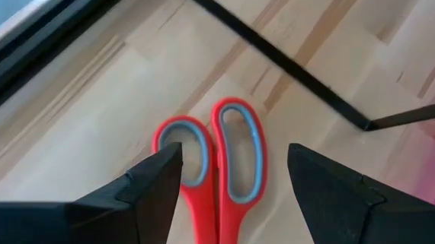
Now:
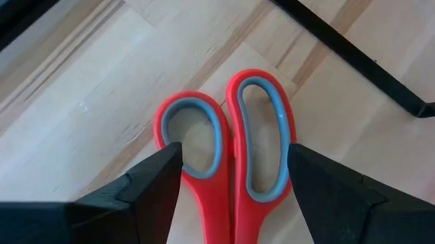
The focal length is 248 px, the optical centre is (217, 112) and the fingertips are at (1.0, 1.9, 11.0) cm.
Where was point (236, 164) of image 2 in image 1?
[219, 173]
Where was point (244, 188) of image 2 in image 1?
[226, 193]
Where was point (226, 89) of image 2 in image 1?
[210, 113]
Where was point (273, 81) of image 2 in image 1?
[247, 106]
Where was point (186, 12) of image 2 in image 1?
[176, 50]
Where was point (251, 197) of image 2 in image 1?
[232, 200]
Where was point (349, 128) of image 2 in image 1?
[310, 142]
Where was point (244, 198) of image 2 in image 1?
[226, 201]
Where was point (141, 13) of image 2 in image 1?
[139, 51]
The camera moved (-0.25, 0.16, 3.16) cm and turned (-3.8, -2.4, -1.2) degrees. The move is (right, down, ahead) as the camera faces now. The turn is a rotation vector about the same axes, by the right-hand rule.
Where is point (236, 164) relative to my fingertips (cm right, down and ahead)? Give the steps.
Match in image 1: (219, 173)
Lens distortion: small
With the camera's turn undone = (219, 173) rotated by (3.8, 2.4, 1.2) degrees = (228, 156)
Parallax in x = 228 − 236 = -8 px, too small to triangulate
Estimated depth ≈ 12.3 cm
Right of the camera = (x − centre x) × depth / focal length = (236 − 217) × 12.3 / 248 = 0.9 cm
Down from the camera = (y − centre y) × depth / focal length = (164 − 112) × 12.3 / 248 = 2.6 cm
From the fingertips = (right, down, depth) − fingertips = (0.9, 2.6, 12.3) − (1.0, 1.9, 11.0) = (-0.1, 0.7, 1.3) cm
Between the fingers? maybe
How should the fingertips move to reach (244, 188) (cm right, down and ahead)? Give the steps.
Match in image 1: (226, 193)
Lens distortion: small, but there's too little parallax to triangulate reliably
Estimated depth ≈ 12.1 cm
Right of the camera = (x − centre x) × depth / focal length = (244 − 217) × 12.1 / 248 = 1.3 cm
Down from the camera = (y − centre y) × depth / focal length = (188 − 112) × 12.1 / 248 = 3.7 cm
From the fingertips = (right, down, depth) − fingertips = (1.3, 3.7, 12.1) − (1.0, 1.9, 11.0) = (0.3, 1.8, 1.1) cm
Between the fingers? no
